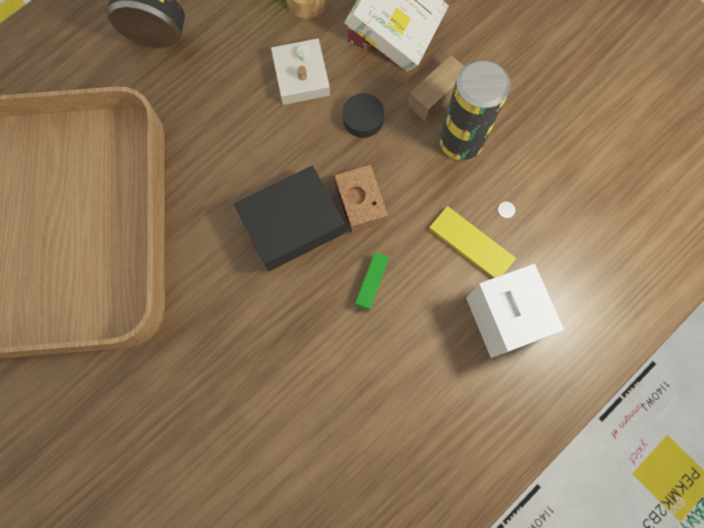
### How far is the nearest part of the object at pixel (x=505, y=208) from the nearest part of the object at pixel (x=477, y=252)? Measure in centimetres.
3.3 centimetres.

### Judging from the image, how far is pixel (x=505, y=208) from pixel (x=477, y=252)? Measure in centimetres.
6.6 centimetres.

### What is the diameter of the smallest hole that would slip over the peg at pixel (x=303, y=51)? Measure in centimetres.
1.7 centimetres.

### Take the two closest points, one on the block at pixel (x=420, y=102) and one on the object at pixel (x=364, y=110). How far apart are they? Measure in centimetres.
3.2 centimetres.

